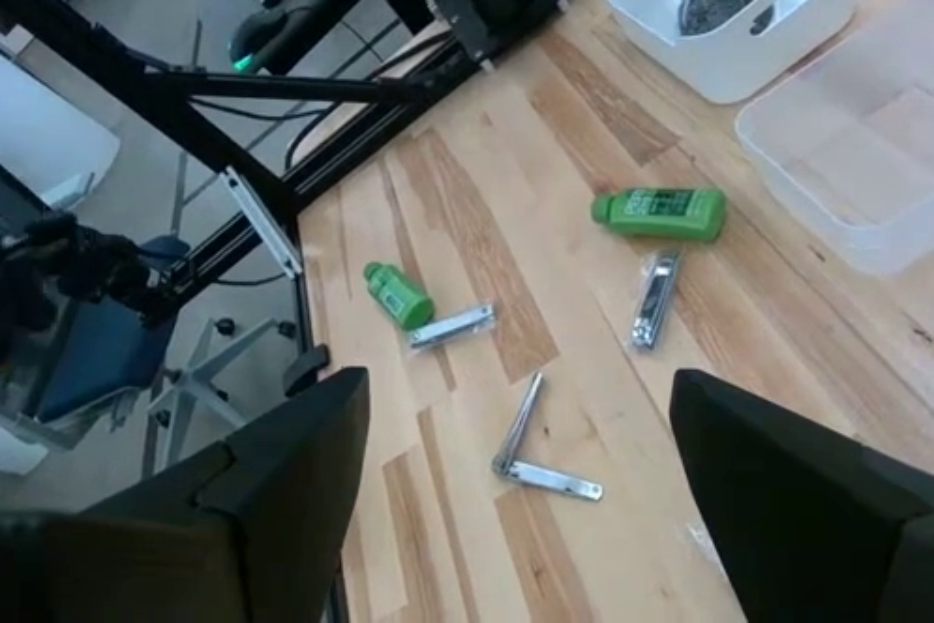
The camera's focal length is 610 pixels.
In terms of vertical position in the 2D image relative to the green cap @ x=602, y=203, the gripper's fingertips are further down.
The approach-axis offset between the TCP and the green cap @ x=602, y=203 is 382 millimeters.
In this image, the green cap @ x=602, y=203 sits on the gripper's right.
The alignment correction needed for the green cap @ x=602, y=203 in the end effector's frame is 101 millimeters right and 51 millimeters down.
